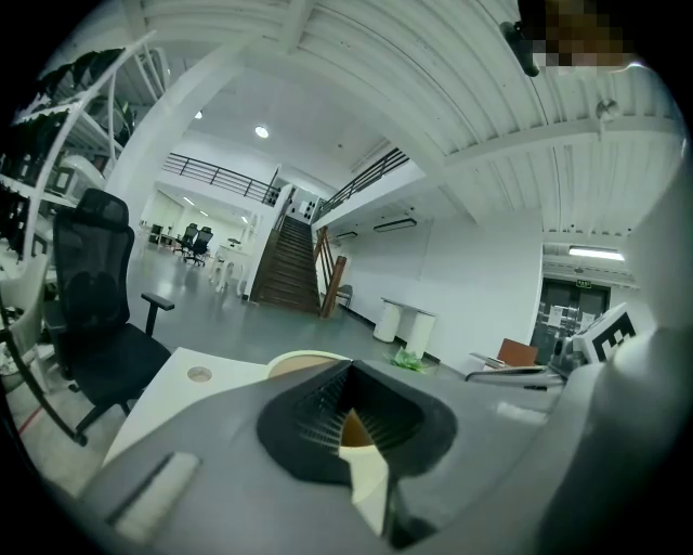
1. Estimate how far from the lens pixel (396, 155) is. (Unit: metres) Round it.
2.5 m.
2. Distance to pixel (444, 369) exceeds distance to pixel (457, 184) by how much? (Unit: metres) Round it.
0.3 m.
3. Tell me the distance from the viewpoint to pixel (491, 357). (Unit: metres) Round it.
1.6 m.
